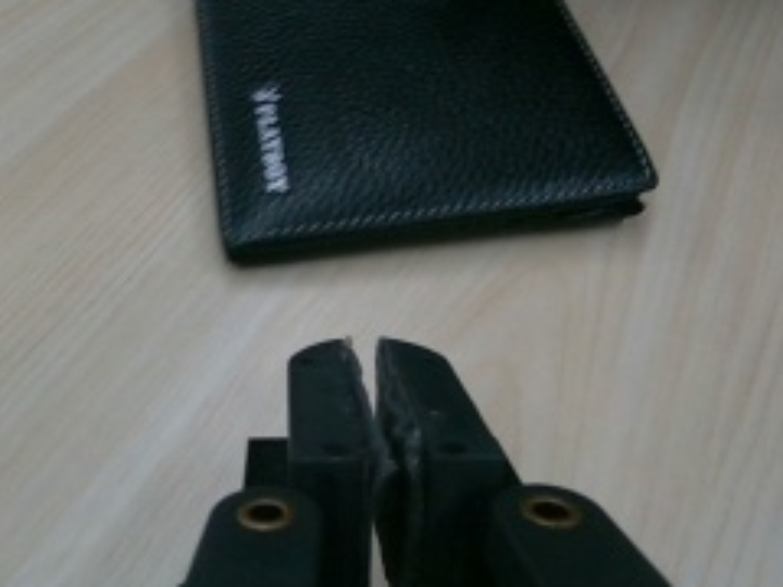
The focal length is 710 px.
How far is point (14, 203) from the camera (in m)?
0.168
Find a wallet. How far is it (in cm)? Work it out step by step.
Position in the image: (419, 119)
Opposite edges: (210, 110), (599, 68)
Size in the image = √((599 - 210)² + (110 - 68)²) = 391 px
Physical size ≈ 9.9 cm
Depth = focal length × physical size / size in the image = 710 × 9.9 / 391 = 18.0 cm
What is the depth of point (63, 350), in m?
0.146
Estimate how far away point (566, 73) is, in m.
0.178
